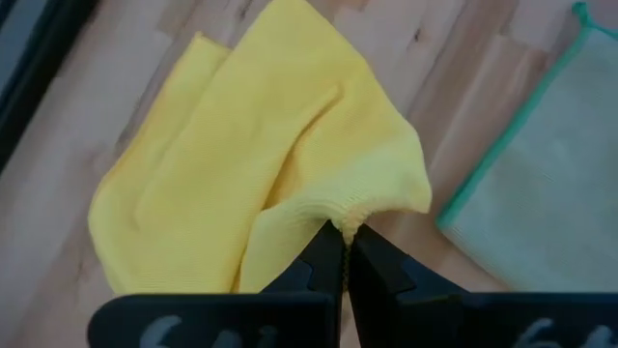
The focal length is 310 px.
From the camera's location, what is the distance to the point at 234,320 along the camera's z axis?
36 millimetres

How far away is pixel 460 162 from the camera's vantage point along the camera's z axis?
0.826ft

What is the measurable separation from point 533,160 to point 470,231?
0.079 metres

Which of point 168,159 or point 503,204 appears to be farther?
point 168,159

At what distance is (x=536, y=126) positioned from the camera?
24.6 centimetres

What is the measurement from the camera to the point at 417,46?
265mm

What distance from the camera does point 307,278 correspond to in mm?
64

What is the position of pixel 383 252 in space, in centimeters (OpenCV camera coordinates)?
(1.8, 1.8, 7.7)

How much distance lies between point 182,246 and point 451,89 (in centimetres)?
25.4

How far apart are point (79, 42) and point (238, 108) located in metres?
0.191

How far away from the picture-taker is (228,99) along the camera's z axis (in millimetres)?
263

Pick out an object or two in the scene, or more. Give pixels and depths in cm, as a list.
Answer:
- soft yellow microfiber towel [261, 165]: 25.3 cm

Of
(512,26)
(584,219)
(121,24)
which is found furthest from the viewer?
(121,24)

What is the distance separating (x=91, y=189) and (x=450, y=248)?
32.3cm

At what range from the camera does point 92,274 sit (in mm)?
283

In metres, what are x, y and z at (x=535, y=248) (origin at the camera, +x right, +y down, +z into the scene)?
(0.170, 0.054, 0.235)

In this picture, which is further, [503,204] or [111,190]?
[111,190]

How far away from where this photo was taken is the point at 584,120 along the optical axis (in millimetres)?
242
